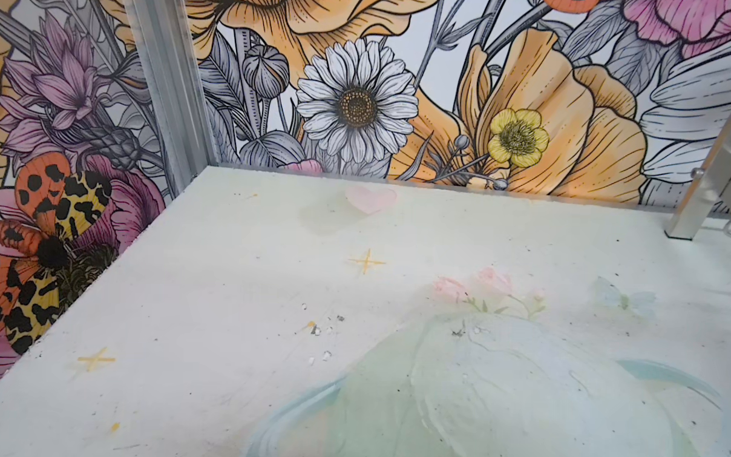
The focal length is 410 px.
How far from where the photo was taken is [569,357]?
25.8cm

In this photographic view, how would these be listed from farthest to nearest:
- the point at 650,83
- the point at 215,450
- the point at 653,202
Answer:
the point at 653,202 > the point at 650,83 > the point at 215,450

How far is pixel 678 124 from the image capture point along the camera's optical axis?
39.4 cm

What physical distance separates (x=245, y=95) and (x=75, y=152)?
0.584 ft

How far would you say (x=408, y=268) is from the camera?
32.6 centimetres

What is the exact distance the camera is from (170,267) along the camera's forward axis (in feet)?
1.06

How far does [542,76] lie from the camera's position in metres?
0.40

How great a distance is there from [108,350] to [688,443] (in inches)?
13.67

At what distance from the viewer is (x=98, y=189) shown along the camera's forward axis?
1.217ft

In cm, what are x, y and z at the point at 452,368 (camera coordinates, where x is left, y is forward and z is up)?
(-5.5, 25.0, -8.2)

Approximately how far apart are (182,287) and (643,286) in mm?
352

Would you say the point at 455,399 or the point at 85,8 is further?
the point at 85,8

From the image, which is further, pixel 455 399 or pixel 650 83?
pixel 650 83

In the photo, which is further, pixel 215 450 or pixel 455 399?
pixel 455 399

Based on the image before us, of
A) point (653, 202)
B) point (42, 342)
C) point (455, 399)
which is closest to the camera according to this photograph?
point (455, 399)

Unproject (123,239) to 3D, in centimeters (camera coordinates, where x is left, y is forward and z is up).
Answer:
(24.1, 40.5, -1.1)

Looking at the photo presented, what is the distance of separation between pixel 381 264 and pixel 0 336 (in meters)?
0.28

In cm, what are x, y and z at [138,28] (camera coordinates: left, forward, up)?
(21.4, 40.1, 17.5)

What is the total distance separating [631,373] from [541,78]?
0.856 feet

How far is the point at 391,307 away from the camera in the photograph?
0.955 feet

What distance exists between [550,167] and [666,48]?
0.421ft

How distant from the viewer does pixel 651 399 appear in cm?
23.5

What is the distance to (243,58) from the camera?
0.44 m
